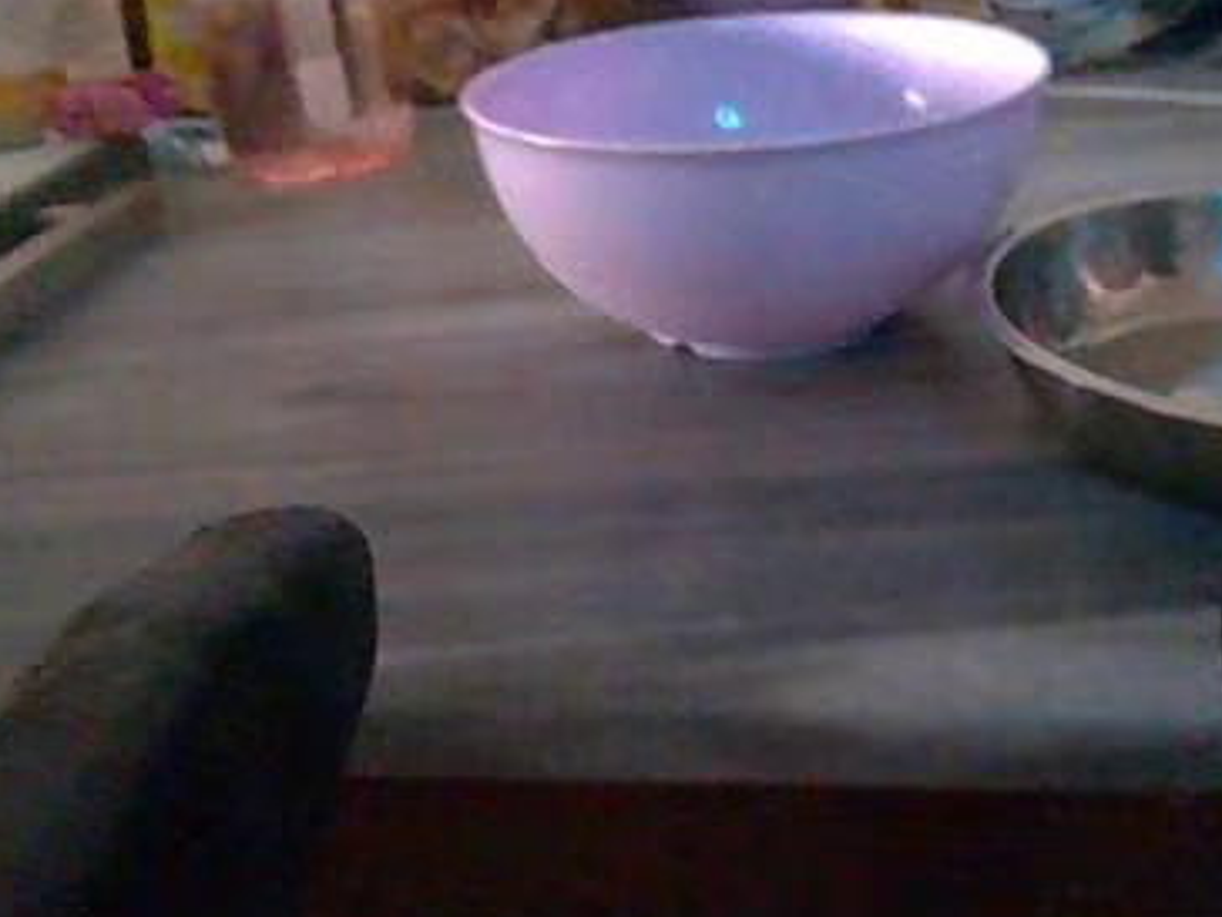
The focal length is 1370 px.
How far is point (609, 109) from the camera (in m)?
0.376
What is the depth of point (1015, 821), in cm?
21.6
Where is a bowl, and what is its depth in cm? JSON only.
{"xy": [746, 186], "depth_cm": 27.4}
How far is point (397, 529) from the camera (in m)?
0.274
